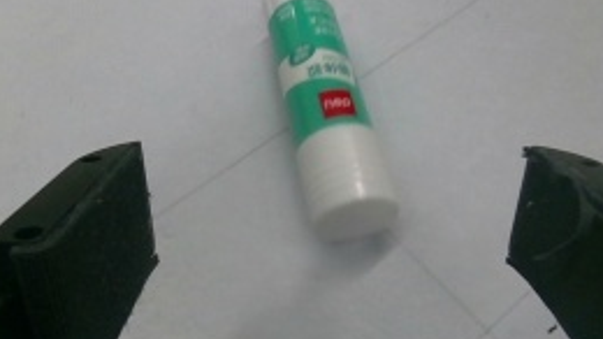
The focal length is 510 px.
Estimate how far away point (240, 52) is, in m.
0.192
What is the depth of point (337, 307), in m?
0.144
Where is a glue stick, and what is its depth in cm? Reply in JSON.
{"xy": [349, 189], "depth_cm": 13.6}
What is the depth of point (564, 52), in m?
0.183
